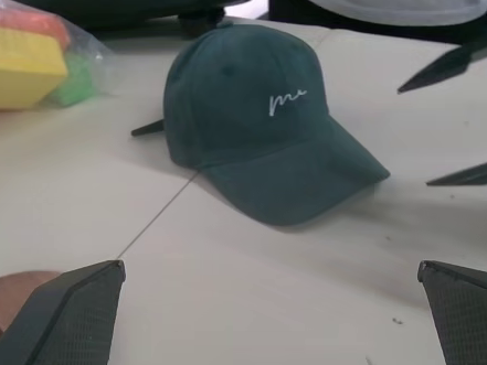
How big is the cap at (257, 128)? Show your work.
Actual size ≈ 14.6 cm
Opposite edges: (194, 168), (324, 88)
Apparent size = √((324 - 194)² + (168 - 88)²) = 153 px
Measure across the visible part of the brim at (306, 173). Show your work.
Actual size ≈ 13.4 cm
Opposite edges: (234, 204), (365, 149)
Apparent size = √((365 - 234)² + (204 - 149)²) = 142 px
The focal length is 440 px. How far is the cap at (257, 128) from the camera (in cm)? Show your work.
Depth = focal length × actual size / apparent size = 440 × 14.6 / 153 = 42.0 cm
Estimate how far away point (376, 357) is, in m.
0.275
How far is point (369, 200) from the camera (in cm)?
38.9
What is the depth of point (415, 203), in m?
0.381
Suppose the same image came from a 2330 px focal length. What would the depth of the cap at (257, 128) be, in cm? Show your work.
Depth = focal length × actual size / apparent size = 2330 × 14.6 / 153 = 222.3 cm
